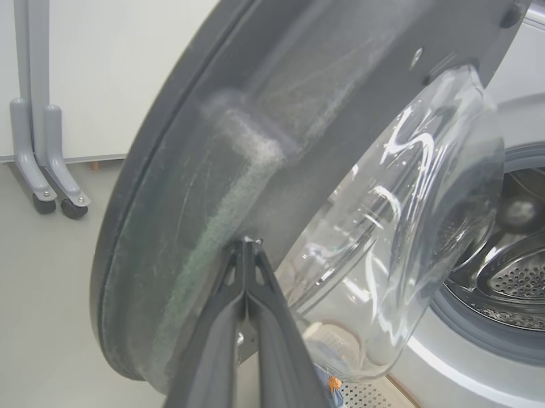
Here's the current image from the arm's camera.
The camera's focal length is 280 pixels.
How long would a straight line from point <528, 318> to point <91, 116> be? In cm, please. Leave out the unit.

103.8

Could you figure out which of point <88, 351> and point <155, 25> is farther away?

point <155, 25>

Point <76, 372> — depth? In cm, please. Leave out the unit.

43.8

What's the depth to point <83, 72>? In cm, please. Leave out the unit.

65.5

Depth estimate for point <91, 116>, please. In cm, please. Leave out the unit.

72.7

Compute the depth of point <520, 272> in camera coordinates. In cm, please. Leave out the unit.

46.5

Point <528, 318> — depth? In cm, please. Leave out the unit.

46.3

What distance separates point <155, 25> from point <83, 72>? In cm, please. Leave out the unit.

22.6

